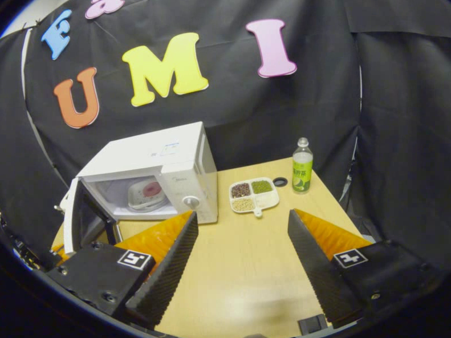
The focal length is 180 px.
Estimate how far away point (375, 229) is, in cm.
79.1
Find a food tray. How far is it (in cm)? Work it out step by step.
Location: (248, 202)
Edge pixels: (229, 202), (278, 194)
Size in the image = sqrt((278 - 229)**2 + (202 - 194)**2) = 50 px
True size ~ 16.2 cm
Distance = focal length * true size / size in the image = 180 * 16.2 / 50 = 58.3 cm
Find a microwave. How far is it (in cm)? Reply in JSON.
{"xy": [146, 180], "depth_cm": 65.9}
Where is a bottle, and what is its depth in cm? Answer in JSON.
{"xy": [301, 155], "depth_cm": 50.1}
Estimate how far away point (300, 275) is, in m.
0.293
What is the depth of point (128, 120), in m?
0.742
